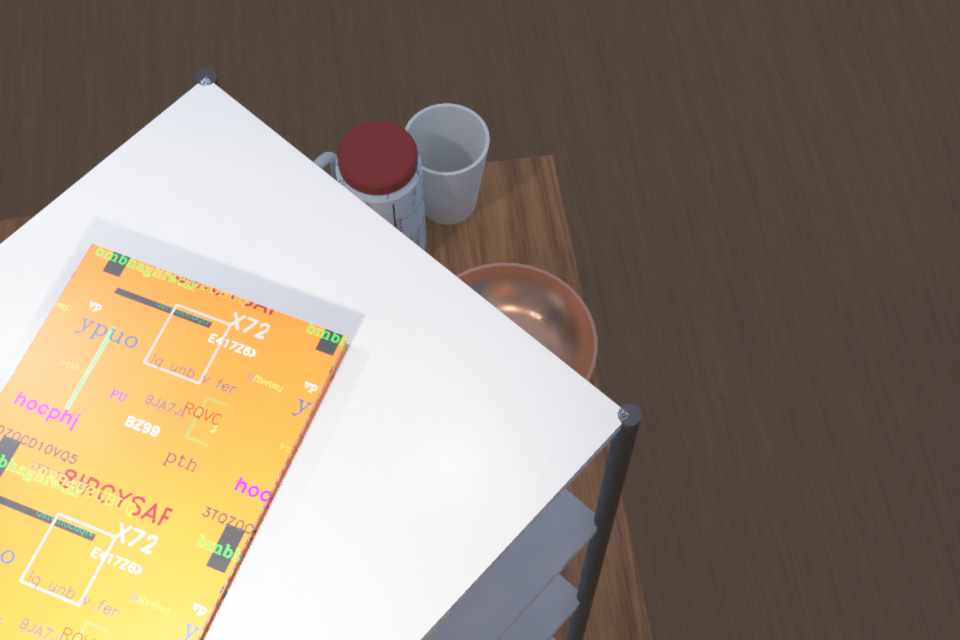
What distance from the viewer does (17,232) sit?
74.9 cm

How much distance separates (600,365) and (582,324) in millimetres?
1033

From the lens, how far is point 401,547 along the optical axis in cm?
67.0

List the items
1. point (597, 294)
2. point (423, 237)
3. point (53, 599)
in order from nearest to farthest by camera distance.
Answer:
point (53, 599) < point (423, 237) < point (597, 294)

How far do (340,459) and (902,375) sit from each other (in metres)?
1.729

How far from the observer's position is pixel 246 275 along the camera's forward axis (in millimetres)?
737

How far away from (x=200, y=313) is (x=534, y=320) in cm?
57.6

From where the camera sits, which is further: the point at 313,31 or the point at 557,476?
the point at 313,31

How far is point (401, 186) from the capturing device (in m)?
1.164

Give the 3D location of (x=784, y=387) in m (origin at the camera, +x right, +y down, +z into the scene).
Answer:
(0.482, 0.107, 2.243)

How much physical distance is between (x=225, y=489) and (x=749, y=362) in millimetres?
1683

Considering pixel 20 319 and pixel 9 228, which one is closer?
pixel 20 319

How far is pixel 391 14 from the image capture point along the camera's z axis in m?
2.584

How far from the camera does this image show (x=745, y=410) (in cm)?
222.4

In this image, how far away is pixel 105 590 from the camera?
2.131ft

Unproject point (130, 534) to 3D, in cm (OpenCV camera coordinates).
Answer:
(-16.3, 10.0, 66.2)

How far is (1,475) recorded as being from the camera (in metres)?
0.675
